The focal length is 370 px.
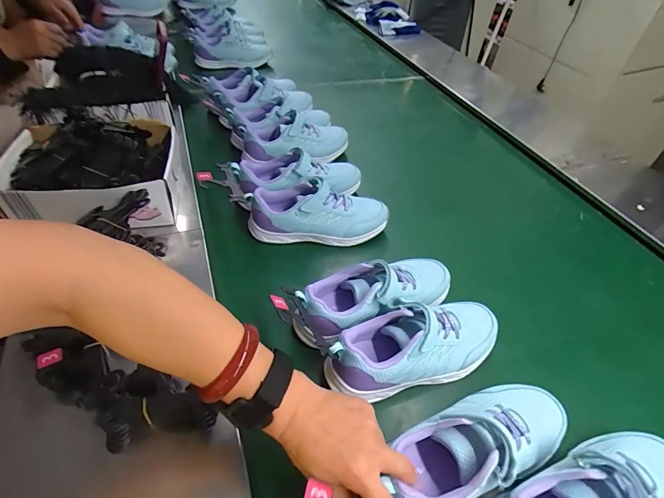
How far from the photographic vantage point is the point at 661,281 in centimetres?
63.2

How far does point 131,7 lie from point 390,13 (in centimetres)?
99.5

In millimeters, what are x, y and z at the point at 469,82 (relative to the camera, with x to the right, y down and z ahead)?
(651, -788, 1739)

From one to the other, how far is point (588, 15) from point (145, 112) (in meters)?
1.831

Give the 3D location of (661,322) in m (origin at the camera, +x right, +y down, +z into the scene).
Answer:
(0.524, 0.117, 0.584)

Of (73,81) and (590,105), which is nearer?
(73,81)

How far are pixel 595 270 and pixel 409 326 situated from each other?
408mm

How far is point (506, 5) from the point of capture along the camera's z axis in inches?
72.82

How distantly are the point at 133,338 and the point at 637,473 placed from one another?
48.5 cm

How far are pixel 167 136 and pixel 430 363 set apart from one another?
573 millimetres

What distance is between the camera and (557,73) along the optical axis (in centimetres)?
172.9

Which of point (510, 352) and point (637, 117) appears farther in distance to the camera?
point (637, 117)

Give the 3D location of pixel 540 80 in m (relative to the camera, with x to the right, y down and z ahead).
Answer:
(1.025, -0.825, 1.801)

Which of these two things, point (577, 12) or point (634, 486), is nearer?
point (634, 486)

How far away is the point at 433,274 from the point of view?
1.763 ft

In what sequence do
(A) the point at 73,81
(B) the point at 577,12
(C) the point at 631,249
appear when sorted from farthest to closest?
(B) the point at 577,12, (A) the point at 73,81, (C) the point at 631,249

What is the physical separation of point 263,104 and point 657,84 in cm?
183.8

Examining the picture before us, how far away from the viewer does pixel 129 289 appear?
25.8cm

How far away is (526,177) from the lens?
0.829 m

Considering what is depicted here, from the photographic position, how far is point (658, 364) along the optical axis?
0.540 meters

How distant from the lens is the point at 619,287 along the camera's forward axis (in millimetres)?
628

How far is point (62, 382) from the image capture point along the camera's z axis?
0.395 m

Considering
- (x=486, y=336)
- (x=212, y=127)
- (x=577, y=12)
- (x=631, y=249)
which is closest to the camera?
(x=486, y=336)
